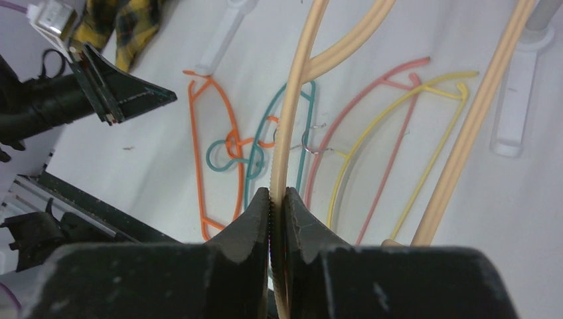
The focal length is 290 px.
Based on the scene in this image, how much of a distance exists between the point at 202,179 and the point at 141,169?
15.0 cm

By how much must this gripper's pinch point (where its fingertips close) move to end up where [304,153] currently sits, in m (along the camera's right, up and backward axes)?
(0.044, 0.028, -0.346)

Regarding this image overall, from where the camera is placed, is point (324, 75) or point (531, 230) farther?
point (324, 75)

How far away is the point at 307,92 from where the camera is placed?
0.52 meters

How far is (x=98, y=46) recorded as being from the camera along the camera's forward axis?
2.417ft

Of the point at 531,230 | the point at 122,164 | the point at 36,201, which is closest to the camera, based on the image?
the point at 531,230

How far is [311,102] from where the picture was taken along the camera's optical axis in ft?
1.68

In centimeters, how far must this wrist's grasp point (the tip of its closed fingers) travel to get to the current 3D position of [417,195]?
35.0

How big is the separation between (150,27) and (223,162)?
0.37 metres

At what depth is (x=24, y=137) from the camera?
1.154ft

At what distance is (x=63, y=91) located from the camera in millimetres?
350

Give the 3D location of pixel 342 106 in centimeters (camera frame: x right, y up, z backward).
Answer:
(10.8, 9.4, -49.7)

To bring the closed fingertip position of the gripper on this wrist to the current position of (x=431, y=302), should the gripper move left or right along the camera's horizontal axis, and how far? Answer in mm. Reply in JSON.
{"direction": "right", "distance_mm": 18}

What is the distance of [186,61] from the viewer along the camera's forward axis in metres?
0.62

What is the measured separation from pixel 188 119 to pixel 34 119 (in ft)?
0.88

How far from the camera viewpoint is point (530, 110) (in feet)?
1.34

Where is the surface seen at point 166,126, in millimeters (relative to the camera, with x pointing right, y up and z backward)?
(-237, 71, -599)

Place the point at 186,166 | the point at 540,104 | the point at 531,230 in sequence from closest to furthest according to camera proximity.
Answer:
1. the point at 531,230
2. the point at 540,104
3. the point at 186,166

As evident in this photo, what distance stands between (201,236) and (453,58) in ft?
1.71

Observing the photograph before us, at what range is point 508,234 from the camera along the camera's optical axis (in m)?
0.39

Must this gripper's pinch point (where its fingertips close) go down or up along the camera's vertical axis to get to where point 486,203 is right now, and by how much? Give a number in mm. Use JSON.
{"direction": "down", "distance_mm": 44}

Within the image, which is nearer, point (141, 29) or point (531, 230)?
point (531, 230)

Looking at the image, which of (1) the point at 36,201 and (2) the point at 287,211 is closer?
(2) the point at 287,211

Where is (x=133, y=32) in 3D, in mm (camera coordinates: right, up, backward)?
(-330, 288, -643)

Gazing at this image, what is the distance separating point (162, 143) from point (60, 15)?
0.29 meters

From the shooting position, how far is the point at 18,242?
0.44 m

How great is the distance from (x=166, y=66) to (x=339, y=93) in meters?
0.39
